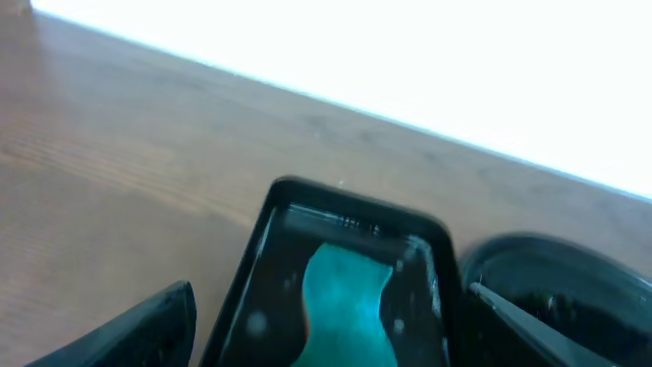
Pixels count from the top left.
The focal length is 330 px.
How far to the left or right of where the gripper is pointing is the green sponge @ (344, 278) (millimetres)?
Just about 13 millimetres to the right.
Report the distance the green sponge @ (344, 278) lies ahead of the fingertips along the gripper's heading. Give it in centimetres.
13.3 centimetres in the pointing direction.
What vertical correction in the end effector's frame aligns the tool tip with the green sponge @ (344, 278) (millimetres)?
Shift 111 millimetres down.
